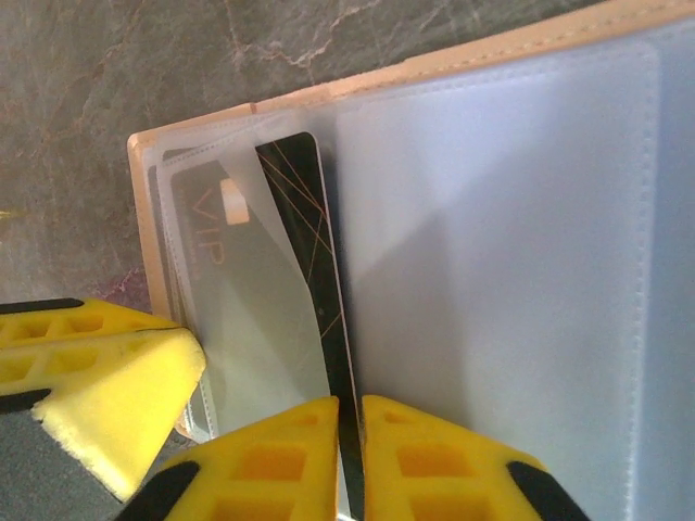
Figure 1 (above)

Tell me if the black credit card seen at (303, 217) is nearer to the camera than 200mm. yes
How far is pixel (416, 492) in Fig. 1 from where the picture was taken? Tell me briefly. Around 58mm.
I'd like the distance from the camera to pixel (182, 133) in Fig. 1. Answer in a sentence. I'd estimate 119mm.
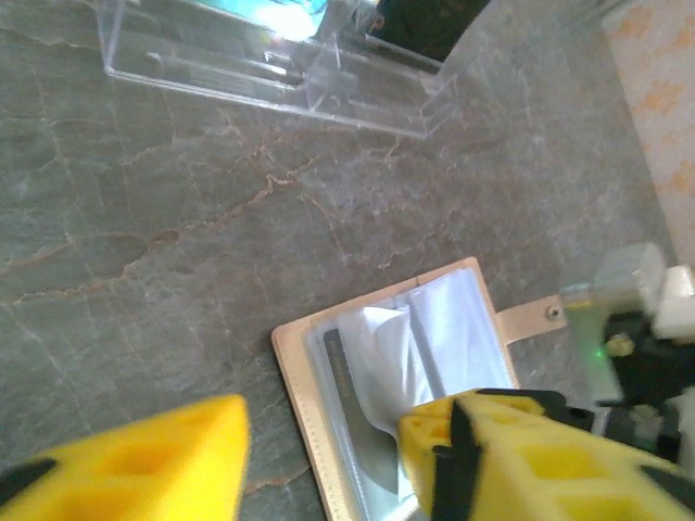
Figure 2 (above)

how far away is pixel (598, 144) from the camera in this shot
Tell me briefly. 516mm, roughly.
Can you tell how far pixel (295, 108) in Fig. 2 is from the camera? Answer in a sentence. It's roughly 225mm from the lens.
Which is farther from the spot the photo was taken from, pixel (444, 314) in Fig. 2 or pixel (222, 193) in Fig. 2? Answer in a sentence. Pixel (444, 314) in Fig. 2 lies farther out.
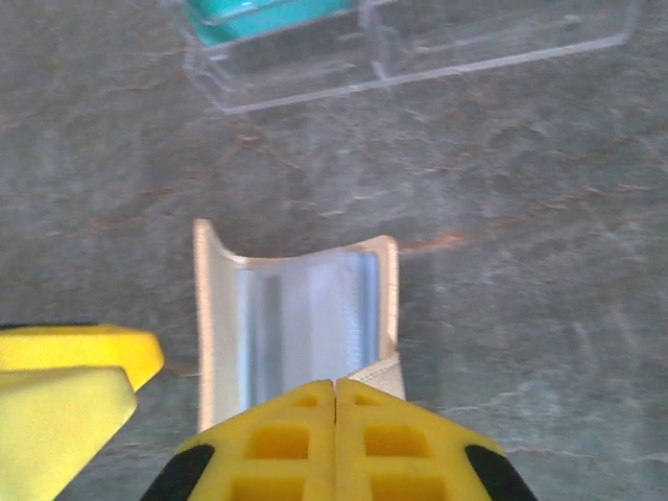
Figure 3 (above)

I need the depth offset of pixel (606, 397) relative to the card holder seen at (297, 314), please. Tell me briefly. About -45mm.
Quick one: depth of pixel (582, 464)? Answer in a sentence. It's 137mm away.
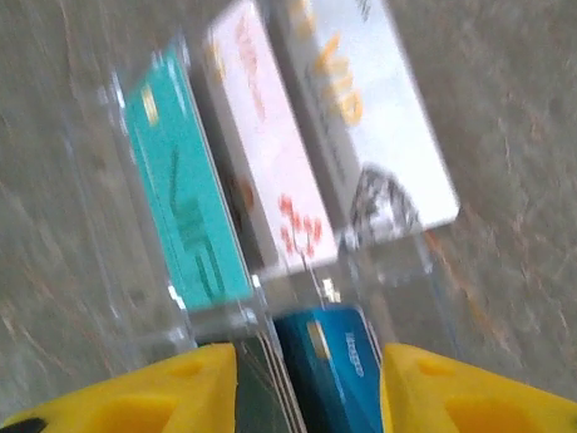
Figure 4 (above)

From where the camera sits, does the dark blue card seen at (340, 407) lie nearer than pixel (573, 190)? yes
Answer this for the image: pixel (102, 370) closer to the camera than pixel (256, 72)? no
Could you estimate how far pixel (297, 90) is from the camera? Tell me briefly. Roughly 154mm.
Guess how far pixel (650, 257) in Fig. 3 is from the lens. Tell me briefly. Approximately 140mm.
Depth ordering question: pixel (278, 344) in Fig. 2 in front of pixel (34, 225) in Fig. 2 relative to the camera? no
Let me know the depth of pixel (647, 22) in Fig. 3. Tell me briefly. About 155mm from the camera.
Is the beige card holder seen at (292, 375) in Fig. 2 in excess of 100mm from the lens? yes
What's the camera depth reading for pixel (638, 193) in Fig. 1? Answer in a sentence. Its depth is about 63mm.
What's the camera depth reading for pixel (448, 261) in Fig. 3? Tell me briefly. 169mm from the camera.
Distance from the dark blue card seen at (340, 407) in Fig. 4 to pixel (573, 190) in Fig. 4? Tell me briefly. approx 195mm
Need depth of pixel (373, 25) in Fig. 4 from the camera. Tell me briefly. About 137mm.
